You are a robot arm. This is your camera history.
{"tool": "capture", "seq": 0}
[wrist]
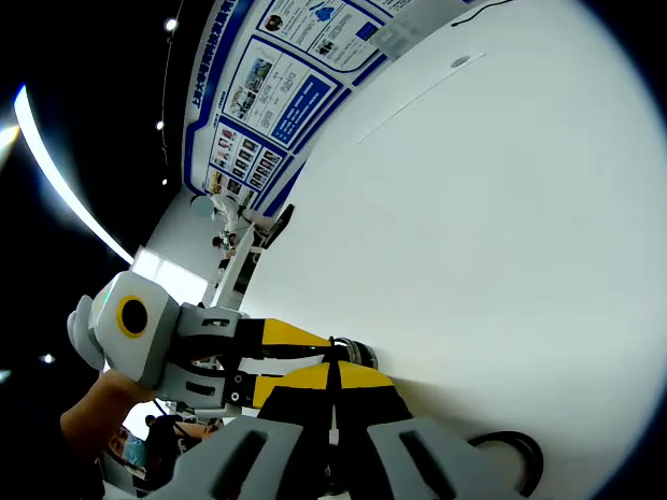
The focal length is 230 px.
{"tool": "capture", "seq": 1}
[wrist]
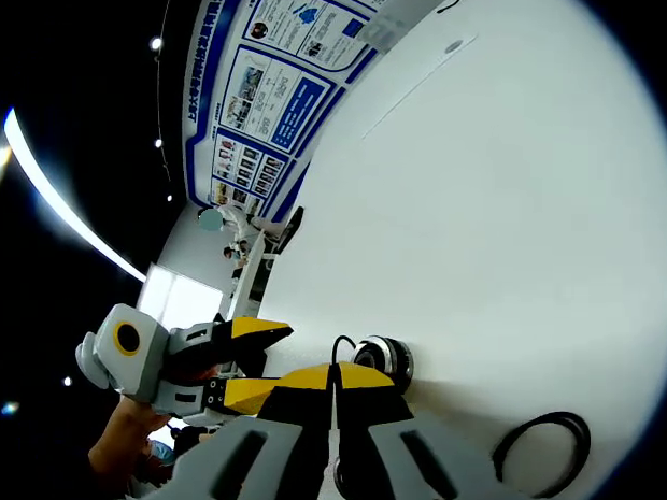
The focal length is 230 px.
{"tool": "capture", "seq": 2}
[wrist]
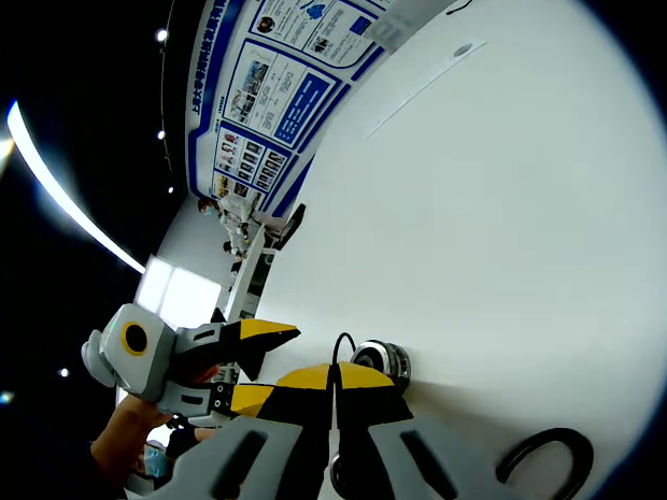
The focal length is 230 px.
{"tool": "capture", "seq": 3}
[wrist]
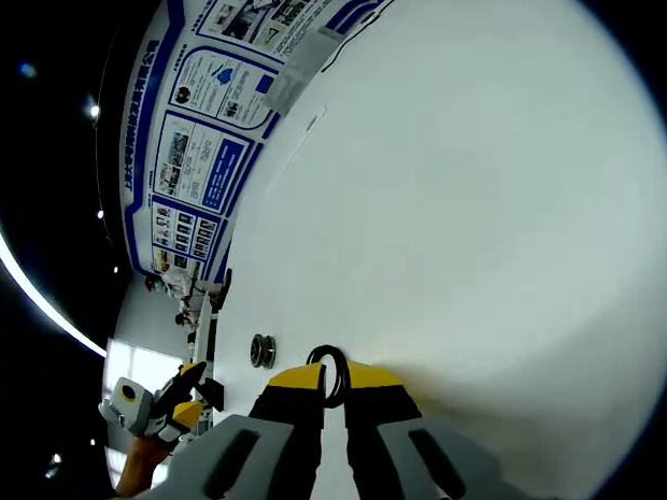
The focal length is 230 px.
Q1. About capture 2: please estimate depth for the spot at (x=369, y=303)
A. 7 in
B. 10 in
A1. A

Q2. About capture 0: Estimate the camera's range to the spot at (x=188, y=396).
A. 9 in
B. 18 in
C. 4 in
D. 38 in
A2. C

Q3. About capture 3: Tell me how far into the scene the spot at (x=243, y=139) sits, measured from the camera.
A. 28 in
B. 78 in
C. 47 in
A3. B

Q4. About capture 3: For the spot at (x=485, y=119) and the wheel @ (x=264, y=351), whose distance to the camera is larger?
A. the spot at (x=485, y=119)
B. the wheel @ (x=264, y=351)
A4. B

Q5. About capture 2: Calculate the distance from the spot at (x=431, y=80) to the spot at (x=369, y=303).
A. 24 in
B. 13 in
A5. B

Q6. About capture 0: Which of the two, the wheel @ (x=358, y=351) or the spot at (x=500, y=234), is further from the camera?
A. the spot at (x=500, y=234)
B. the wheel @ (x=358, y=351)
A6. B

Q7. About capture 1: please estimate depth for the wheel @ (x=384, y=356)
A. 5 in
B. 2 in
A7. A

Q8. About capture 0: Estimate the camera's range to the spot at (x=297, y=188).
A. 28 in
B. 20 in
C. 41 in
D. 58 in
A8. A

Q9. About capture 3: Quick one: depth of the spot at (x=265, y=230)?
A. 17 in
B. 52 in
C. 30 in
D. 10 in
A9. A

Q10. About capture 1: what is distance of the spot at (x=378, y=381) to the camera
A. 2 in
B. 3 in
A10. B

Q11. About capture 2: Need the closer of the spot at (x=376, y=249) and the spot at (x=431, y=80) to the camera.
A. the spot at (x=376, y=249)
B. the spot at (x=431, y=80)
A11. A

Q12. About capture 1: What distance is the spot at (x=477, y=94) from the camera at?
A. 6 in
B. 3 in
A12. A

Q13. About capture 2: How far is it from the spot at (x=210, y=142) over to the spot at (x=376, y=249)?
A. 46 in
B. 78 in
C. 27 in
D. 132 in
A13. D

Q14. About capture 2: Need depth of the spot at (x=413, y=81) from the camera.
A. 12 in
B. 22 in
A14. A

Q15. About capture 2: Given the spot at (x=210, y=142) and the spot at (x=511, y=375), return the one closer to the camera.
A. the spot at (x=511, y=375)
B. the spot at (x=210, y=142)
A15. A

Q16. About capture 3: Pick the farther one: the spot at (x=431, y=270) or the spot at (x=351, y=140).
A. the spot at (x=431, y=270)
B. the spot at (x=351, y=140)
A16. B

